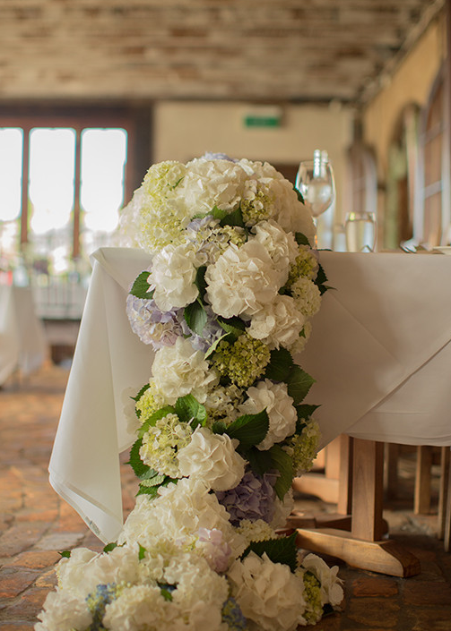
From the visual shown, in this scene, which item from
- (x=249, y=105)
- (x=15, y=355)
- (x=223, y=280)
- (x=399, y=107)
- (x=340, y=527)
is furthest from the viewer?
(x=249, y=105)

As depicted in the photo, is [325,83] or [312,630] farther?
[325,83]

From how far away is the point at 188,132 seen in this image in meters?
9.51

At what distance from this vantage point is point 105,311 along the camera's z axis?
5.26 feet

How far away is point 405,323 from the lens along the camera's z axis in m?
1.64

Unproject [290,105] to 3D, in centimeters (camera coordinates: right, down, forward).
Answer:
(82, -268, 950)

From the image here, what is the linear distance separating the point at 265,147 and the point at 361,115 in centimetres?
125

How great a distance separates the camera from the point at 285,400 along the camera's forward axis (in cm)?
149

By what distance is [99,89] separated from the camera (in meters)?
9.14

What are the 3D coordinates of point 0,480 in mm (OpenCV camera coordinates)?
(-845, 620, 2767)

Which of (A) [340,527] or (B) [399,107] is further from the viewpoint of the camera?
(B) [399,107]

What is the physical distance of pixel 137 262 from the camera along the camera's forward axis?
1.60 m

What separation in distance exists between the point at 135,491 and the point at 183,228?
4.36 feet

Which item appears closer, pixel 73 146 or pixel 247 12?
pixel 247 12

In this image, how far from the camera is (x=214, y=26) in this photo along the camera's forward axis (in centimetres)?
688

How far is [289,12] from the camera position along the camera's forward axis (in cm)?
646

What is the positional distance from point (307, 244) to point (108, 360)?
49cm

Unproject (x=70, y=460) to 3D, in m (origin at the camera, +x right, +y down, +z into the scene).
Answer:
(-0.33, 0.31, 1.56)

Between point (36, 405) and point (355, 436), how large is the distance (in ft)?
11.2

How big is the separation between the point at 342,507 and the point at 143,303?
41.9 inches

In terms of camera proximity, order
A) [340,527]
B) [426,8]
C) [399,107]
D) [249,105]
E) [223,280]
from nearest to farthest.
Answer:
[223,280]
[340,527]
[426,8]
[399,107]
[249,105]

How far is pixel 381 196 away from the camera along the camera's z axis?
8417 mm

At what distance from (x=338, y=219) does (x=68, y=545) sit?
8011 millimetres
